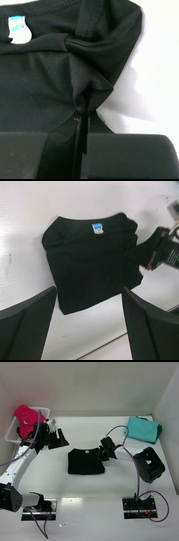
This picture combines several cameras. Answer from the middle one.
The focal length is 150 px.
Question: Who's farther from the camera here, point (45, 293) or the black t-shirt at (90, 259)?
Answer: Farther: the black t-shirt at (90, 259)

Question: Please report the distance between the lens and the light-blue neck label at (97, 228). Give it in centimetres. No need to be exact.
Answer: The camera is 36 centimetres from the light-blue neck label at (97, 228).

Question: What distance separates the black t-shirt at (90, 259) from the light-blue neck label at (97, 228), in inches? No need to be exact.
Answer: Best guess: 3 inches.

